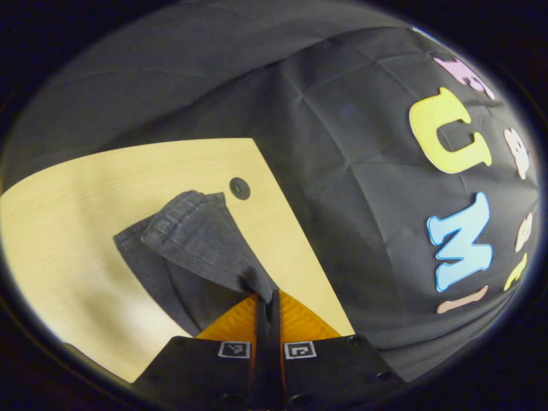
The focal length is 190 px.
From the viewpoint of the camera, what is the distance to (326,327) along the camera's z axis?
2.79 inches

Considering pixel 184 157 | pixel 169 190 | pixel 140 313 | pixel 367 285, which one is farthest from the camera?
pixel 367 285

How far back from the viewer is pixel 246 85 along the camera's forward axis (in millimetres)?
708

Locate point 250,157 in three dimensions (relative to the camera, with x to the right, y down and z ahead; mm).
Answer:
(-67, -160, 514)

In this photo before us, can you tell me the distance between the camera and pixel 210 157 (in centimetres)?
40.1

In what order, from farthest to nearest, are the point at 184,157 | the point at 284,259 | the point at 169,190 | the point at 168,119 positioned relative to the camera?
the point at 168,119, the point at 284,259, the point at 184,157, the point at 169,190

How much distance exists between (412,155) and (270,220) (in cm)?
51.9

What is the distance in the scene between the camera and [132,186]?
24.2cm

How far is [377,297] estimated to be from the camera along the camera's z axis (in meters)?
0.572

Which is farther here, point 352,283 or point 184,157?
point 352,283

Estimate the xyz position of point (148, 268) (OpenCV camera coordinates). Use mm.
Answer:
(-173, 98, 194)

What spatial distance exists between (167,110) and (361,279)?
1.214 metres

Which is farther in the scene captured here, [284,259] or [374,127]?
[374,127]

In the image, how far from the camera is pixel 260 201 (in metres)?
0.464

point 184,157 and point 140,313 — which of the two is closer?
point 140,313

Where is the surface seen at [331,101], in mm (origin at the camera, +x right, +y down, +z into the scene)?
(215, -436, 553)

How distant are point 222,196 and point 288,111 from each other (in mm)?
523

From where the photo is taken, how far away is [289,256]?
45.5 cm

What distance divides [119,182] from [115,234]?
10.3cm

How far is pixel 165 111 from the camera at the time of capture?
66.9 centimetres

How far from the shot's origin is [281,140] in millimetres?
689

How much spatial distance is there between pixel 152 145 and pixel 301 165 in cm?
50.5

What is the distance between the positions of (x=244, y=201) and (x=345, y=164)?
14.81 inches
